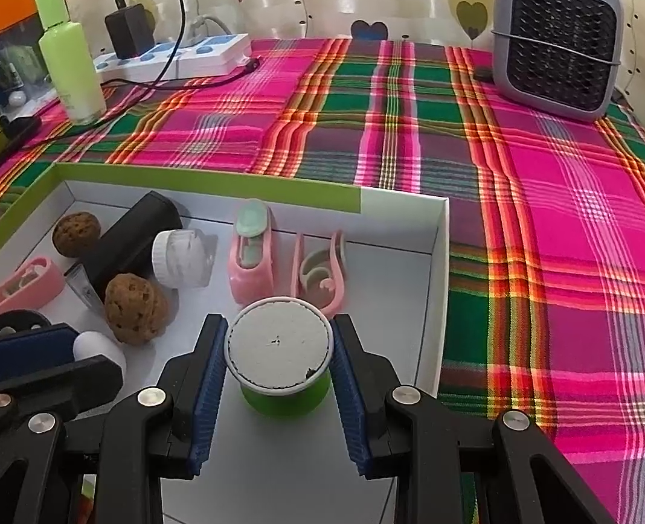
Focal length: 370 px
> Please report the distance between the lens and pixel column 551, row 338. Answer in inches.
5.6 in
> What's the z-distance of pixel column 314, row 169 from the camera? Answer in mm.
224 mm
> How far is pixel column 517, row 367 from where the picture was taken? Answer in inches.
5.3 in
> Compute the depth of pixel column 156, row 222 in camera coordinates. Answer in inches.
6.6 in
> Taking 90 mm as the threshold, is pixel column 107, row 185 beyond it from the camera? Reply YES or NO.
YES
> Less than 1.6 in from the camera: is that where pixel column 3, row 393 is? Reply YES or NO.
NO
